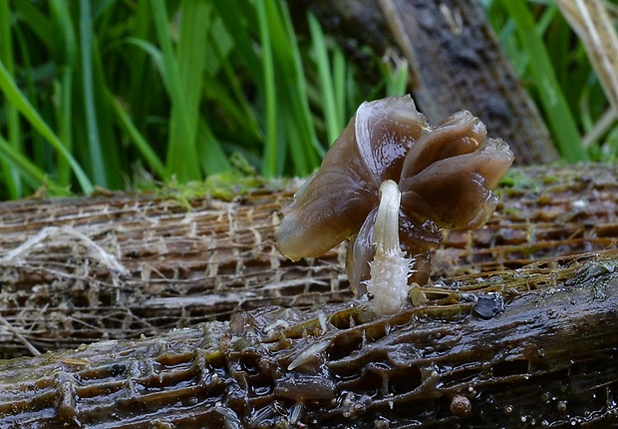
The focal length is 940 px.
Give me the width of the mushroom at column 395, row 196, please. 0.8 inches
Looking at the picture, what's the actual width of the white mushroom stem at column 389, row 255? 0.1 inches
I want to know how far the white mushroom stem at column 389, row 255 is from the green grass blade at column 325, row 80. 3.3 inches
